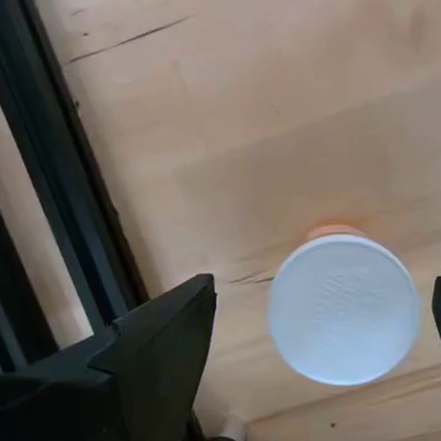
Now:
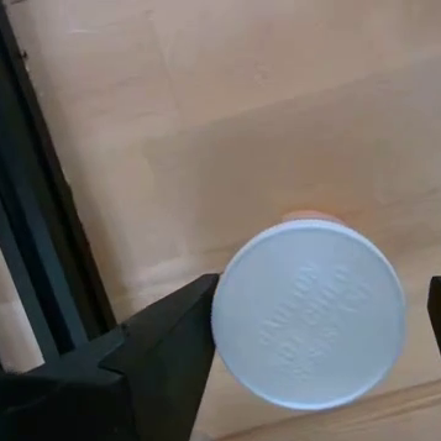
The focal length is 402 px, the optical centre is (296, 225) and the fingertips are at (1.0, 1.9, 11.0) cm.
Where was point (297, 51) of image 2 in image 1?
[305, 85]
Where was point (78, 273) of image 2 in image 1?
[127, 282]
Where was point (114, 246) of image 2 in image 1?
[155, 258]
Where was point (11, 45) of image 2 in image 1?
[67, 97]
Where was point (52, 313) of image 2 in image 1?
[108, 316]
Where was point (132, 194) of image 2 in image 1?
[170, 214]
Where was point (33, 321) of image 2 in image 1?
[93, 324]
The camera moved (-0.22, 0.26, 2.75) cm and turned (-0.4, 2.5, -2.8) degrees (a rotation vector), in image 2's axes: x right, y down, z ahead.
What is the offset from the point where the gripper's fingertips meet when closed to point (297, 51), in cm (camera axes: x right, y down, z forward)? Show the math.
In image 1: (305, 85)
Lens distortion: small
Without the rotation = (305, 85) rotated by (0.4, -2.5, 2.8) degrees = (294, 82)
Shift in y = 82 - 51 = 31 px
Pixels from centre = 82 - 225 = -143 px
Depth = (focal length × move down - pixels from centre × move ahead) / shift = (402 × 0.26 - (-143) × 2.75) / 31 = (104.52 - (-393.25)) / 31 = 497.77 / 31 = 16.1 cm
Right of the camera = (x - centre x) × depth / focal length = (297 - 296) × 16.1 / 402 = 0.0 cm
Down from the camera = (y - centre y) × depth / focal length = (51 - 225) × 16.1 / 402 = -7.0 cm
From the fingertips = (right, down, depth) - fingertips = (0.0, -7.0, 16.1) - (1.0, 1.9, 11.0) = (-1.0, -8.9, 5.1) cm
If I closed now, would that point be between the fingertips? no
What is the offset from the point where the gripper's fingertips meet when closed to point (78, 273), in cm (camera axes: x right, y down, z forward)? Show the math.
In image 1: (127, 282)
Lens distortion: small
Without the rotation = (127, 282) rotated by (0.4, -2.5, 2.8) degrees = (104, 271)
Shift in x = 104 - 78 = 26 px
Pixels from centre = 104 - 296 = -192 px
Depth = (focal length × move right - pixels from centre × move ahead) / shift = (402 × (-0.22) - (-192) × 2.75) / 26 = (-88.44 - (-528)) / 26 = 439.56 / 26 = 16.9 cm
Right of the camera = (x - centre x) × depth / focal length = (78 - 296) × 16.9 / 402 = -9.2 cm
Down from the camera = (y - centre y) × depth / focal length = (273 - 225) × 16.9 / 402 = 2.0 cm
From the fingertips = (right, down, depth) - fingertips = (-9.2, 2.0, 16.9) - (1.0, 1.9, 11.0) = (-10.2, 0.1, 5.9) cm
If I closed now, would that point be between the fingertips? no
